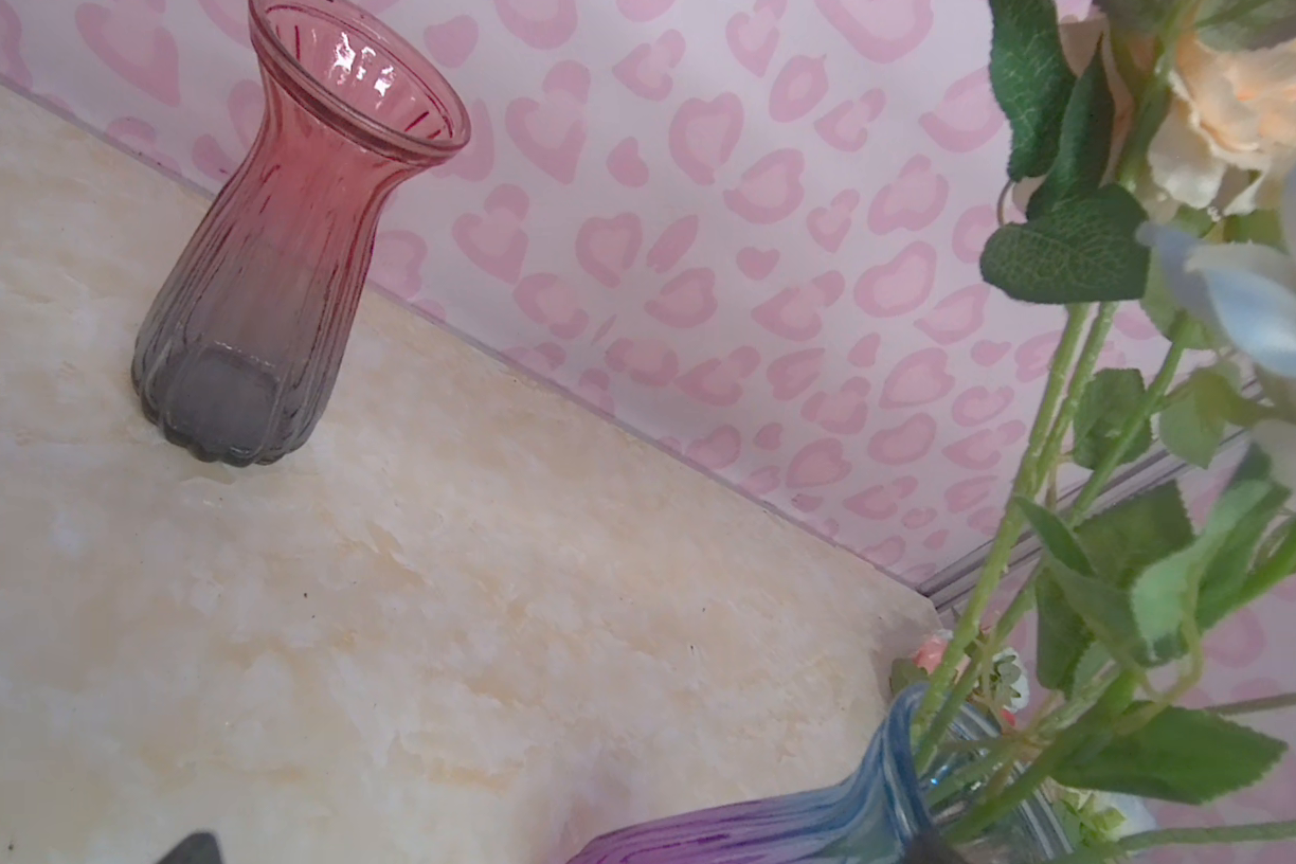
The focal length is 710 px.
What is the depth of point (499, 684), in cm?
43.3
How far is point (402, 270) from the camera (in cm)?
61.2
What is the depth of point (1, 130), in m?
0.448
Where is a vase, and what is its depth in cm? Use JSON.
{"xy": [365, 118], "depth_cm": 27.7}
